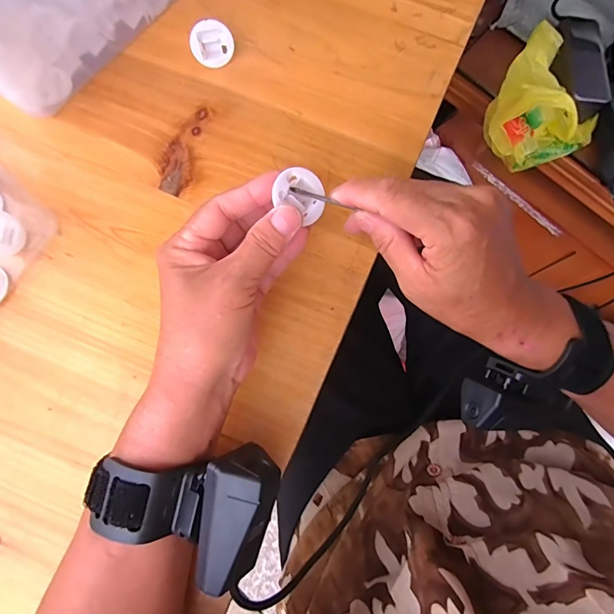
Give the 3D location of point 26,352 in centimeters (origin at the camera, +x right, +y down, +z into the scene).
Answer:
(-19.8, 3.2, 28.1)

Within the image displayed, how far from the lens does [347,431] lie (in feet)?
1.413

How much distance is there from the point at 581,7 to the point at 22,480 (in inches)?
35.24

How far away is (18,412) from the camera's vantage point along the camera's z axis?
27.3 centimetres

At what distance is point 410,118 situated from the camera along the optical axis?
31.8 centimetres

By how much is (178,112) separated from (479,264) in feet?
0.851

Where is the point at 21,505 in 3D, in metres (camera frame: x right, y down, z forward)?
(-0.188, 0.131, 0.263)

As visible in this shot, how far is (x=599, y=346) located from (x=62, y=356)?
0.348 metres

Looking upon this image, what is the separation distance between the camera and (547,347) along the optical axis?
235 millimetres

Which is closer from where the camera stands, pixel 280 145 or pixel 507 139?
pixel 280 145

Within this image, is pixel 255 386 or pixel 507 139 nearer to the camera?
pixel 255 386

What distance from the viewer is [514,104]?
482 mm

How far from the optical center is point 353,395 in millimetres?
442

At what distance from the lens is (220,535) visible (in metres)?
0.197

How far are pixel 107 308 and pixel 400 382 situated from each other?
32.3cm

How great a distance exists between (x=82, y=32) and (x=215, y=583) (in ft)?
1.222

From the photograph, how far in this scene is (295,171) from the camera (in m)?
0.232

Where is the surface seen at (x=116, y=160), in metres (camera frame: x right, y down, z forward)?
(-0.149, -0.114, 0.311)

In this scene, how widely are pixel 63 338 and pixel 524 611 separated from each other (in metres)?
0.336

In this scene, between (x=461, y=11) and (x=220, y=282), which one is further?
(x=461, y=11)

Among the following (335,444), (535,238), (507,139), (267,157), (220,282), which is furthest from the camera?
(535,238)

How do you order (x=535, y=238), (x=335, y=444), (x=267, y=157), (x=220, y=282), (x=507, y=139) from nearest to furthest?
(x=220, y=282) → (x=267, y=157) → (x=335, y=444) → (x=507, y=139) → (x=535, y=238)

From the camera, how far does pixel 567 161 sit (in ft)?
1.873
